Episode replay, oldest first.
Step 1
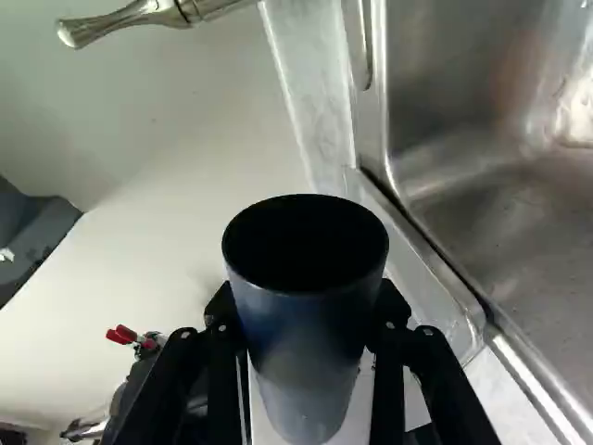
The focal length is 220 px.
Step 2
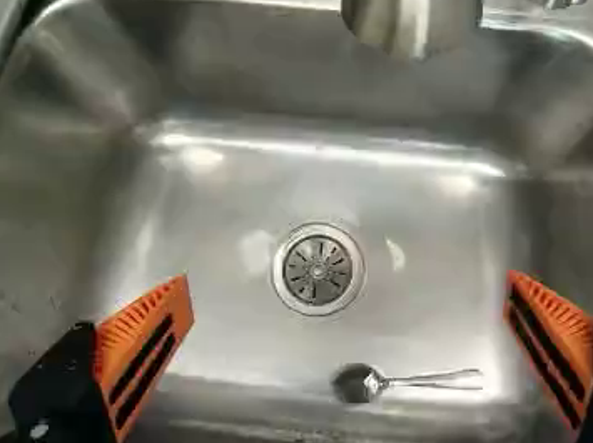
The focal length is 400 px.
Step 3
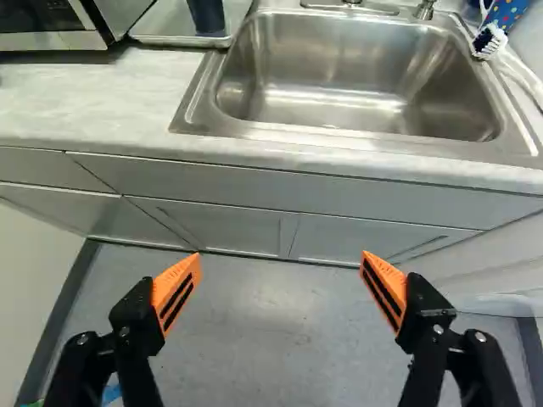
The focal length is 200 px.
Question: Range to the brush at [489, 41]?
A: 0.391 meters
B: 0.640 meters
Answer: A

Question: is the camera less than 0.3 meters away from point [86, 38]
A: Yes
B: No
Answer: B

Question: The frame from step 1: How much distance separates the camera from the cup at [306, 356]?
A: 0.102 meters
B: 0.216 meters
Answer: A

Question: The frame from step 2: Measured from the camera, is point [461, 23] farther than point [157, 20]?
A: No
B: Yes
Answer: A

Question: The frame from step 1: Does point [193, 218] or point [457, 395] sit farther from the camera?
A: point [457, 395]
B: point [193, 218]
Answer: B

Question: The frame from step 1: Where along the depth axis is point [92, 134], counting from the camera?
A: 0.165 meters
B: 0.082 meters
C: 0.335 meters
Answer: C

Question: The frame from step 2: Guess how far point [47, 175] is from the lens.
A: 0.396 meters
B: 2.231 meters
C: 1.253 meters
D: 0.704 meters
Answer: A

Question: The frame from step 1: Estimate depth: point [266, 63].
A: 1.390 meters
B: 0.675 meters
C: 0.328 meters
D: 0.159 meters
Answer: C

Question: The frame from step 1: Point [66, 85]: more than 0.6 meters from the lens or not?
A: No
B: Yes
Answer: A

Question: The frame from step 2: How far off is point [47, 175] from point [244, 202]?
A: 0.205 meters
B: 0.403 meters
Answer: A

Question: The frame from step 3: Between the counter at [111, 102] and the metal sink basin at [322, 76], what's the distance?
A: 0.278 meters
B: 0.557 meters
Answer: B

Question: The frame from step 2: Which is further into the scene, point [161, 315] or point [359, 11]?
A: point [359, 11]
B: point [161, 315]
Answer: B

